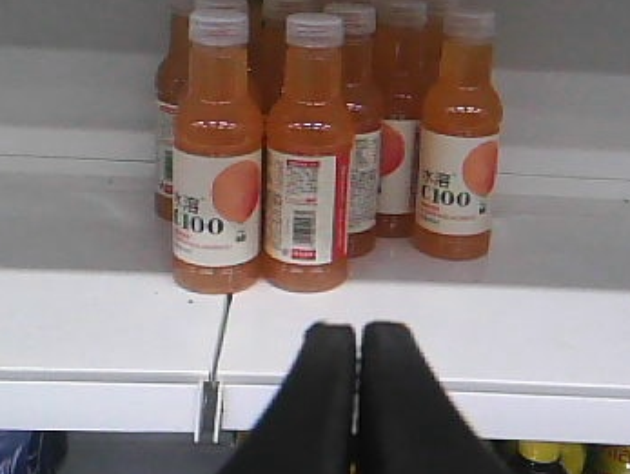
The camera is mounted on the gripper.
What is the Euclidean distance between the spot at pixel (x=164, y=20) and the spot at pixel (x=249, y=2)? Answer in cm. It's about 17.1 centimeters.
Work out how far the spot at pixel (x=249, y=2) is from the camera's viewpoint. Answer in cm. 67.1 centimeters, roughly.
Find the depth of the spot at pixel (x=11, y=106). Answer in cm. 84.7 centimeters or so.
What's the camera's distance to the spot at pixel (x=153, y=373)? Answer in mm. Close to 563 millimeters.
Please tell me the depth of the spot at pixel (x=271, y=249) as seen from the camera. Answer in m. It's about 0.658 meters away.
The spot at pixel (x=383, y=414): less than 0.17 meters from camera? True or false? true
